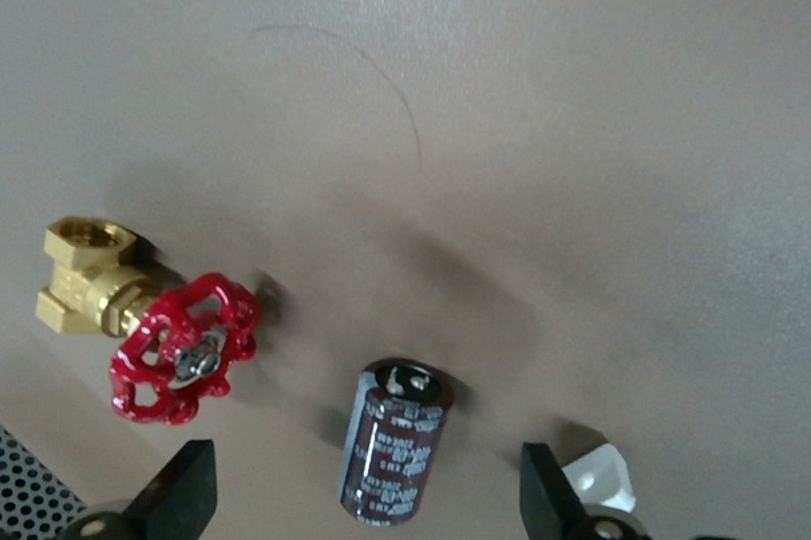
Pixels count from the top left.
- to reach the red handwheel at pixel (169, 342) do the jaws go right? Write 1 for yes and 0 for no.
- 0
- How far into the scene is the red handwheel at pixel (169, 342), counting from the camera?
- about 143 millimeters
